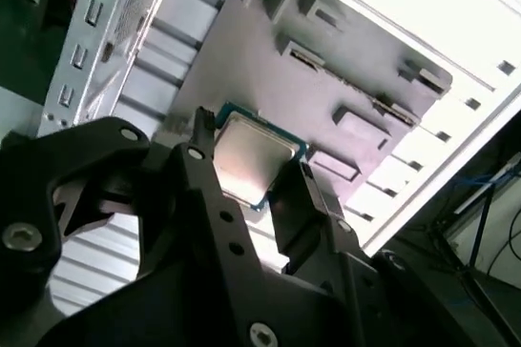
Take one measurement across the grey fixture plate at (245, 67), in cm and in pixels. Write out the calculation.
Actual size ≈ 21.3 cm
Opposite edges: (207, 38), (398, 142)
Apparent size = √((398 − 207)² + (142 − 38)²) = 217 px
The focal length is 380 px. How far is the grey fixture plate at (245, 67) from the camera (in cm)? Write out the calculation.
Depth = focal length × actual size ÷ apparent size = 380 × 21.3 ÷ 217 = 37.3 cm
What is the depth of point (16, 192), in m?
0.07
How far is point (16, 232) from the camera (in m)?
0.07
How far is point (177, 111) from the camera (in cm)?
36.6
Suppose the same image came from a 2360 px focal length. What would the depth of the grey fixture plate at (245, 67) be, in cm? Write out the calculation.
Depth = focal length × actual size ÷ apparent size = 2360 × 21.3 ÷ 217 = 231.6 cm
